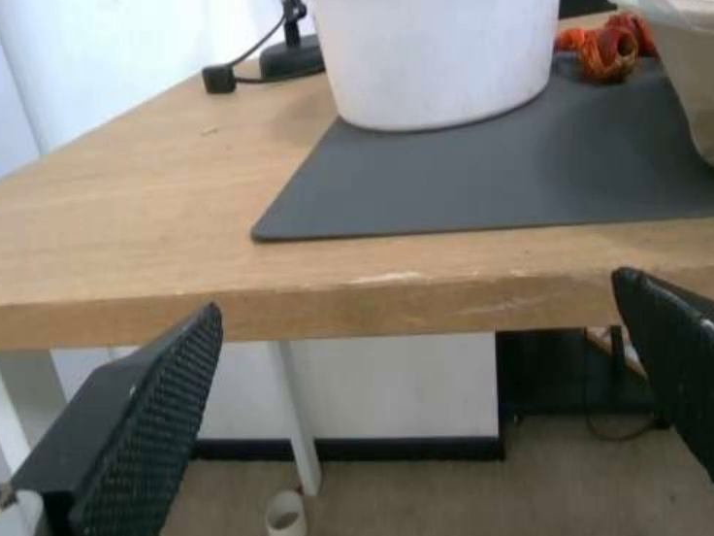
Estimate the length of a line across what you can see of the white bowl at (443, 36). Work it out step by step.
Physical size ≈ 17.7 cm
Opposite edges: (324, 59), (557, 15)
Size in pixels = √((557 − 324)² + (59 − 15)²) = 237 px
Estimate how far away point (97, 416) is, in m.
0.08
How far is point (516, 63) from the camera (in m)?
0.34
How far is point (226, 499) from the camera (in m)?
1.12
